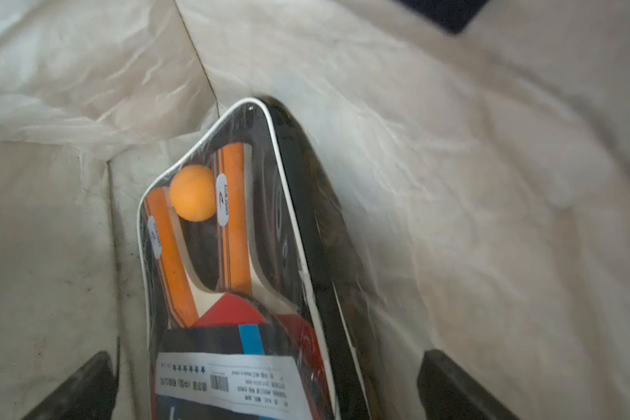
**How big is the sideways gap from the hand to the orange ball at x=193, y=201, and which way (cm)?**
5.0 cm left.

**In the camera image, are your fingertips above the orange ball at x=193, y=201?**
No.

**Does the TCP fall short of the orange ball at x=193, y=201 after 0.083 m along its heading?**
Yes.

